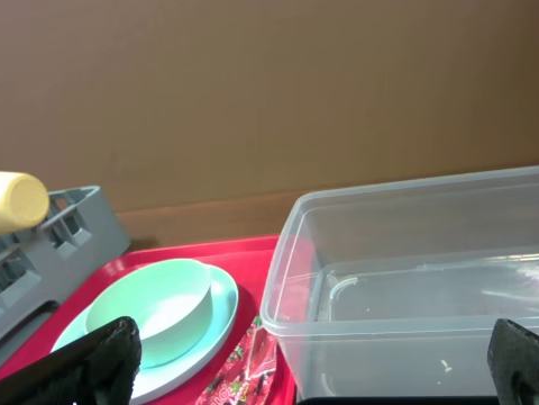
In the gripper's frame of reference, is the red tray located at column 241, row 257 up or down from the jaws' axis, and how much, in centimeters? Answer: Down 18.8 cm.
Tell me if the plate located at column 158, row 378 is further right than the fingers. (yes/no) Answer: No.
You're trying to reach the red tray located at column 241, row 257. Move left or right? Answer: Left.
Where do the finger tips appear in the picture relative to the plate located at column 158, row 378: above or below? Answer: Above.
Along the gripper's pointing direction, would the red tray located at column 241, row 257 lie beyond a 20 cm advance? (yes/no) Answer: Yes.
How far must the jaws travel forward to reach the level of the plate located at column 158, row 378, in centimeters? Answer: Approx. 13.7 cm.
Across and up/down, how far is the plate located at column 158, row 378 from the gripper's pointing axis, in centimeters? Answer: Left 12.8 cm and down 18.4 cm.
